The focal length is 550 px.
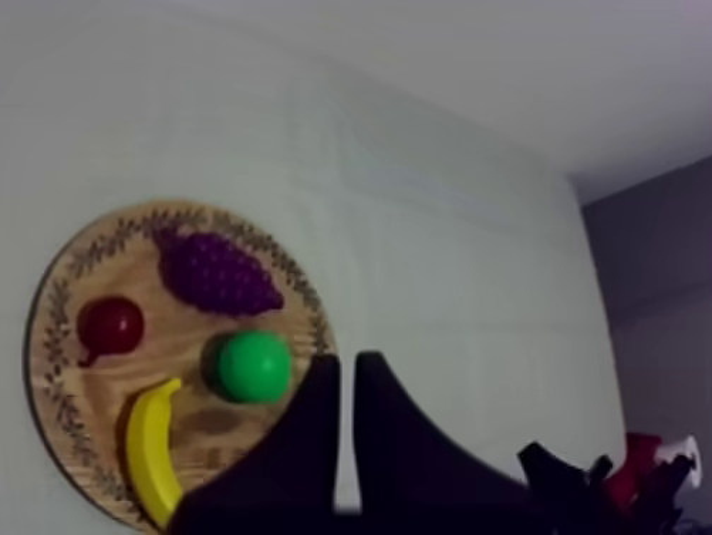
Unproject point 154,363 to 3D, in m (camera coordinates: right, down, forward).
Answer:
(-0.189, 0.090, 0.486)

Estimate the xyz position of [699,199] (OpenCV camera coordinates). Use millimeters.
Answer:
(911, -179, 1241)

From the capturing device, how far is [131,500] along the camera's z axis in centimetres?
41.1

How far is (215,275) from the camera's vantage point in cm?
52.2

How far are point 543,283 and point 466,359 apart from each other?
0.348 meters

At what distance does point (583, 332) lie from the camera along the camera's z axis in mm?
1107

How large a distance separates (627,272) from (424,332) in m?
0.880

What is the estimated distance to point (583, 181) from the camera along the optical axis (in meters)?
1.315

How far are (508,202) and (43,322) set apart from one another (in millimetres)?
889

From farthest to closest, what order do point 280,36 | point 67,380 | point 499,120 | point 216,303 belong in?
point 499,120
point 280,36
point 216,303
point 67,380

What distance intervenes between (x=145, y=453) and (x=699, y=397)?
1304mm

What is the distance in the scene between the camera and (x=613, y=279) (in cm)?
138.0

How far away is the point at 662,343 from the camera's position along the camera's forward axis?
1.257 metres

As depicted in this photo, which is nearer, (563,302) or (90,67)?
(90,67)

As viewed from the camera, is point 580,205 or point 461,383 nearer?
point 461,383

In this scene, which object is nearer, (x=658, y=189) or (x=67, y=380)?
(x=67, y=380)

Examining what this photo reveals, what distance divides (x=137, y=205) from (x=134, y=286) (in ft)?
0.283

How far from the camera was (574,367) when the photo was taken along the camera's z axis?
3.355ft

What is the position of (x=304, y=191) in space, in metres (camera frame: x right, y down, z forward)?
(-0.066, -0.098, 0.706)

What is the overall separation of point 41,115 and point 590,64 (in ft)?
2.804

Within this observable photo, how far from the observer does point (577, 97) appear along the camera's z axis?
0.964 m

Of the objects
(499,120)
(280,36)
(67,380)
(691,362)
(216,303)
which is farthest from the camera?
(691,362)

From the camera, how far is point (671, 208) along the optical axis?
1.293 metres
